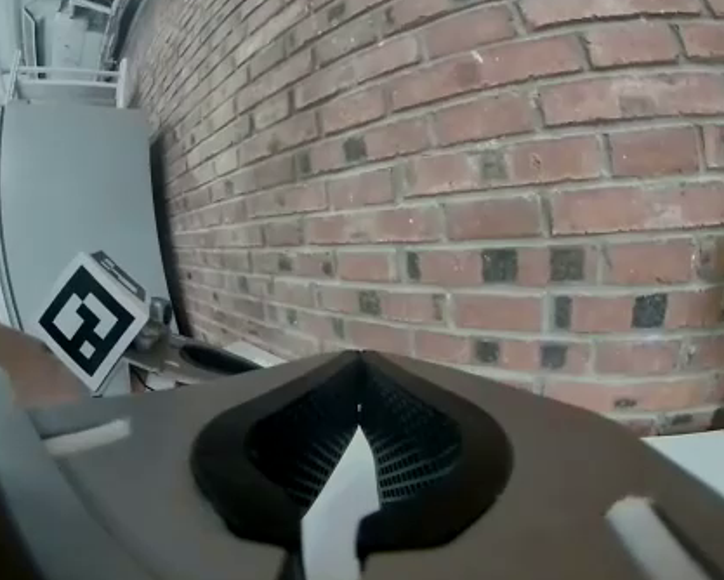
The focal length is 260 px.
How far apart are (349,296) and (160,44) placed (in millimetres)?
1278

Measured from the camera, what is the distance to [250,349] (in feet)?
2.134

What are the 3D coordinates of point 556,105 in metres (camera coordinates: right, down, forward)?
(0.207, -0.182, 0.189)

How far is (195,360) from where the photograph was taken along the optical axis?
0.721 feet

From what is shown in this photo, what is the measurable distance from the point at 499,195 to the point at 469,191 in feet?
0.113

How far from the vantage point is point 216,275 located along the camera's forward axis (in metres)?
0.684

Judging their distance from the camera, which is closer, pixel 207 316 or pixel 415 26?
pixel 415 26

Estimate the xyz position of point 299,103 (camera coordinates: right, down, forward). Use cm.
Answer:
(-10.8, -30.4, 35.7)

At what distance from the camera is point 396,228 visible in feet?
1.128

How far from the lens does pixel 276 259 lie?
50.8 cm

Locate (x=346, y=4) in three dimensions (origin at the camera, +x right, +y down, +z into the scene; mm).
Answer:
(-27, -426, 250)

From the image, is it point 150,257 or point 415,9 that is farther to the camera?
point 150,257

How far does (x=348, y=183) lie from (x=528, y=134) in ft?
0.813

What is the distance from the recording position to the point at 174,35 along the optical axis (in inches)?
21.05

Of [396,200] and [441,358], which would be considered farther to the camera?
[441,358]

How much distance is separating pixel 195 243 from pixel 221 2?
0.701 m

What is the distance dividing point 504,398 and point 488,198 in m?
0.257

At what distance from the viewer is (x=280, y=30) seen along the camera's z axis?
325 millimetres

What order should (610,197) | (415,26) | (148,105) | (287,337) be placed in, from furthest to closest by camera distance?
(148,105), (287,337), (415,26), (610,197)

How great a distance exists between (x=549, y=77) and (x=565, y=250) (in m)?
0.191

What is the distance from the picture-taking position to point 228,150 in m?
0.501

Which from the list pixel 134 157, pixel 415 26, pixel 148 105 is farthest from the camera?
pixel 148 105

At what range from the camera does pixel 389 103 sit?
0.284 m
